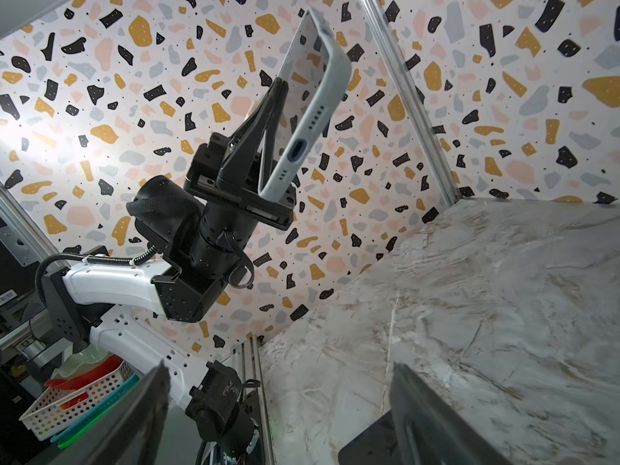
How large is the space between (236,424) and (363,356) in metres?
0.250

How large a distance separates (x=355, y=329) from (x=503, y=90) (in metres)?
0.563

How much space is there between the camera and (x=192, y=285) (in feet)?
0.934

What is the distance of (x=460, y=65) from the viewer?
631 mm

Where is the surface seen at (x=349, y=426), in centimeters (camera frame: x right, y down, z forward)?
(5.7, 27.6, 40.8)

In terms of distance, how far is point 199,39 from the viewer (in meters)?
0.646

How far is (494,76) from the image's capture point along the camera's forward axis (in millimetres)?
590

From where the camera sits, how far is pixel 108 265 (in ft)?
1.119

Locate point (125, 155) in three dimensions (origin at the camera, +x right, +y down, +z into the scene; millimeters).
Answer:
(-482, -189, 625)

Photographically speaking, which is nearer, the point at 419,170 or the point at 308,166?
the point at 308,166

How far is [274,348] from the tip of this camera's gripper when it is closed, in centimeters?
62.1

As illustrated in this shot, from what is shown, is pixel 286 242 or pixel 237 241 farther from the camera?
pixel 286 242

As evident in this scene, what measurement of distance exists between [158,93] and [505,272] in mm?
855

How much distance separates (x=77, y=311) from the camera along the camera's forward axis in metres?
0.357

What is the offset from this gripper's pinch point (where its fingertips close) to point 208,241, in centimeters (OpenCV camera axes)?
(-9.4, -4.0, 16.5)

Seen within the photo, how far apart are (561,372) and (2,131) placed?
3.646 feet

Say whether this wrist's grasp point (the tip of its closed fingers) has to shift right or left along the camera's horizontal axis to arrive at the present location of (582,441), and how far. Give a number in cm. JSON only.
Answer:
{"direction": "right", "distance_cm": 27.6}

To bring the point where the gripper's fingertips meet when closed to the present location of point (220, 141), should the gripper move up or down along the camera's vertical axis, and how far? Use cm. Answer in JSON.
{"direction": "up", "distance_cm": 13.1}

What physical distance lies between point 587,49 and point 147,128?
0.874 metres

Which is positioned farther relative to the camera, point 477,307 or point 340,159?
point 340,159

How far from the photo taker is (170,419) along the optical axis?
2.082ft

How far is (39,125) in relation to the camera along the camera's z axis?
559 millimetres

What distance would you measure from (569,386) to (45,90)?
1076mm

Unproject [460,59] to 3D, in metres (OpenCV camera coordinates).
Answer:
(0.332, -0.364, 0.624)

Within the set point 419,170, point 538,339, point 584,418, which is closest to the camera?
point 584,418

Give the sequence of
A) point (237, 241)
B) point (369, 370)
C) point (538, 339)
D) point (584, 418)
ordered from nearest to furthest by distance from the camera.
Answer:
point (237, 241)
point (584, 418)
point (538, 339)
point (369, 370)

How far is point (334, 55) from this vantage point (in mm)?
104
